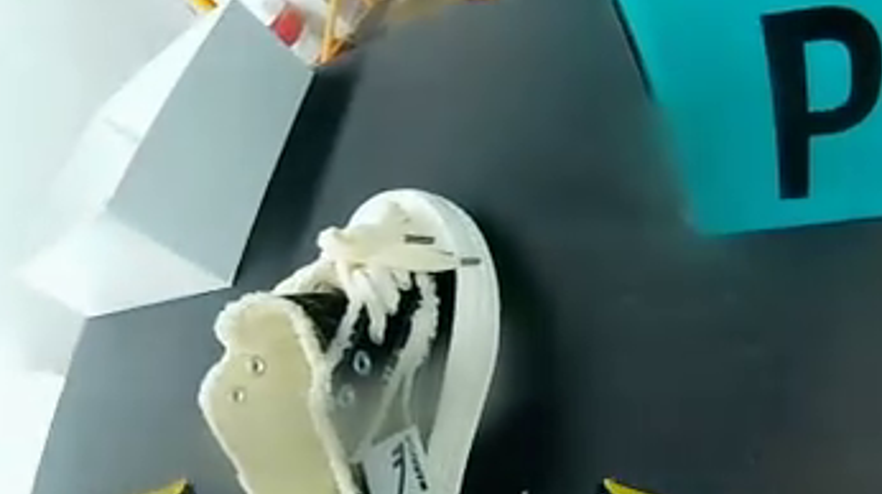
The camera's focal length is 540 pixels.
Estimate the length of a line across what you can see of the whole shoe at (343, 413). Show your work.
Real size ≈ 13.2 cm
Endpoints: (206, 379), (470, 446)
Apparent size = √((470 − 206)² + (446 − 379)²) = 272 px
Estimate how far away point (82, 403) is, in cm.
59.4
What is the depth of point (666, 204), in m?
0.26
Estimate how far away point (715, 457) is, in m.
0.19
